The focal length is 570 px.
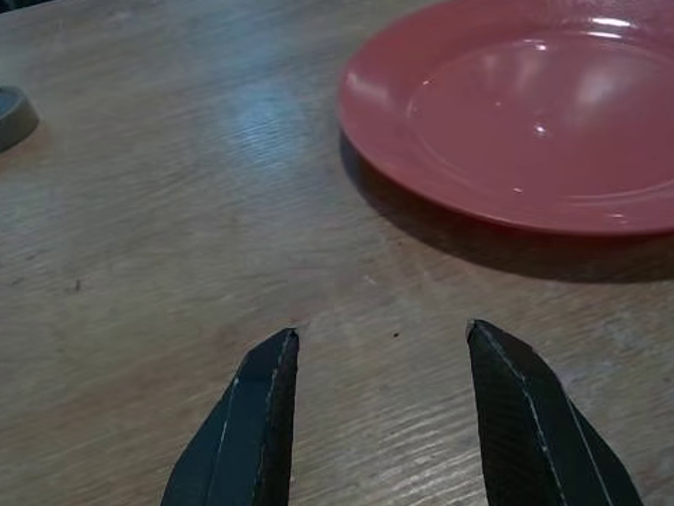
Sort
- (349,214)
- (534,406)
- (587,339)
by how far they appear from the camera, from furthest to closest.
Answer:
(349,214) → (587,339) → (534,406)

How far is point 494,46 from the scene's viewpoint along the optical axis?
31.3cm

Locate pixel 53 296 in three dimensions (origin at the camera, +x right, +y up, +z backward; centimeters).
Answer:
(-11.7, -1.8, -23.5)

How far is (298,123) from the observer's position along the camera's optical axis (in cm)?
30.0

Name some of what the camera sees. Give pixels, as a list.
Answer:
- plate (569,99)

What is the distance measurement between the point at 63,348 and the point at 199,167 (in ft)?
0.366

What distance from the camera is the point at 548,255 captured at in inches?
8.20

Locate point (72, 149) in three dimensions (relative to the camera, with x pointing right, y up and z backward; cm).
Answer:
(-14.8, 5.8, -32.0)

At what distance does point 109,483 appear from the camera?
0.171 meters

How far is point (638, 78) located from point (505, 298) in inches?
5.82

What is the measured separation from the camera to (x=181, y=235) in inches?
9.81

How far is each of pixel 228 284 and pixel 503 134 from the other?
141mm

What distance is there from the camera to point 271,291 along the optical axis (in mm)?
217

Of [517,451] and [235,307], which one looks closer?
[517,451]

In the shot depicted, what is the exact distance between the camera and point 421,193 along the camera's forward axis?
0.700 feet

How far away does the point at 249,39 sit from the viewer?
39.0 cm

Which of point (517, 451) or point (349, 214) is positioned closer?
point (517, 451)

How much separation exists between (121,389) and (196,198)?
0.102 m
